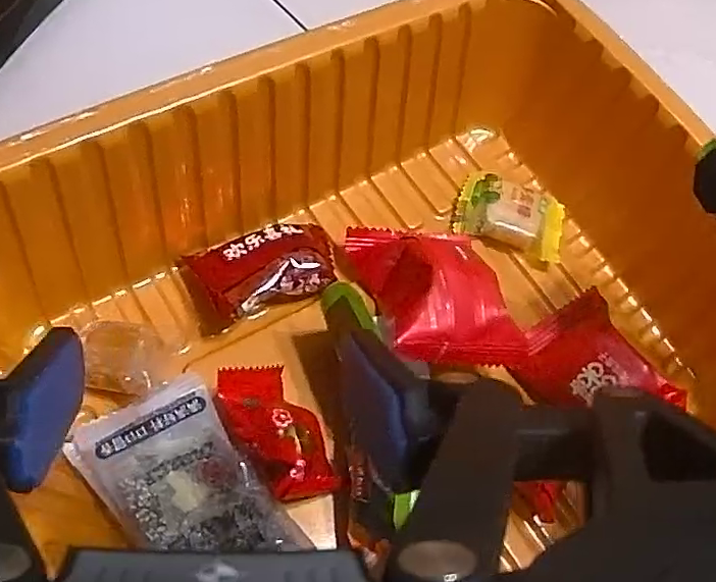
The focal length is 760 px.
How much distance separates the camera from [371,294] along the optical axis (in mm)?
252

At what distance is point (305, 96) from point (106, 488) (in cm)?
14.3

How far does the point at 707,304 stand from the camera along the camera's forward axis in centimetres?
28.3

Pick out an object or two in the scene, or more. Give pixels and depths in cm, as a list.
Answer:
- yellow-green candy [510, 213]: 29.5 cm
- table [124, 41]: 32.0 cm
- silver-grey packet [173, 462]: 21.1 cm
- dark red packet [259, 274]: 25.6 cm
- orange ribbed tray [337, 95]: 26.2 cm
- small red packet [275, 426]: 22.3 cm

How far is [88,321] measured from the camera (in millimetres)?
249

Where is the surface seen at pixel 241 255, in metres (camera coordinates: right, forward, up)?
(-0.040, 0.261, 0.012)

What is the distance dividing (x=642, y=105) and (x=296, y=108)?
136 mm

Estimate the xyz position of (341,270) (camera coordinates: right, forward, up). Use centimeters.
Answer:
(-0.6, 26.7, 0.7)

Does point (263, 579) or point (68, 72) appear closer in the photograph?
point (263, 579)

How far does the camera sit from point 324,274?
0.863ft

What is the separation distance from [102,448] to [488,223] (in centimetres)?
16.6

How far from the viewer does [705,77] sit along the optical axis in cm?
40.1

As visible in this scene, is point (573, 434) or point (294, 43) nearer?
point (573, 434)

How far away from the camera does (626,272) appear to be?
0.306m

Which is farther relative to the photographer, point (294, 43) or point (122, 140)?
point (294, 43)

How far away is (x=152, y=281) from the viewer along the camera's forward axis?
0.262 metres

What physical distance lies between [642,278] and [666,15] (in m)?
0.216

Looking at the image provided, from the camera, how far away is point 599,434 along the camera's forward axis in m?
0.091
